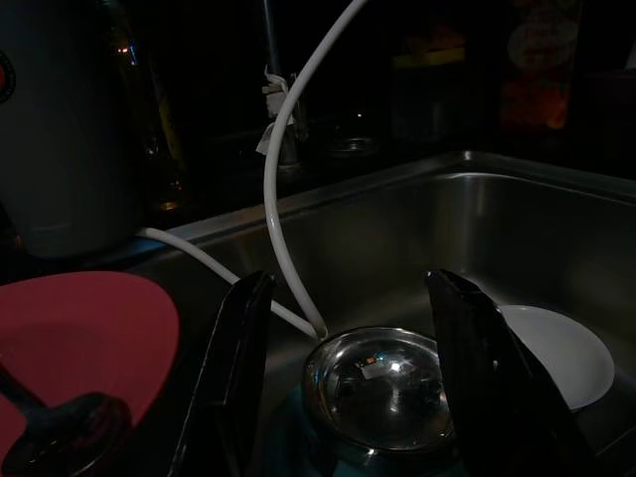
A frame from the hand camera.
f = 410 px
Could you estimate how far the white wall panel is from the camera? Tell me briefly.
I don't see the white wall panel anywhere in the frame.

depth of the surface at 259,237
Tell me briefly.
The depth is 17.3 inches.

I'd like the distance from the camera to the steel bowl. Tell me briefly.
Approximately 15.8 inches.

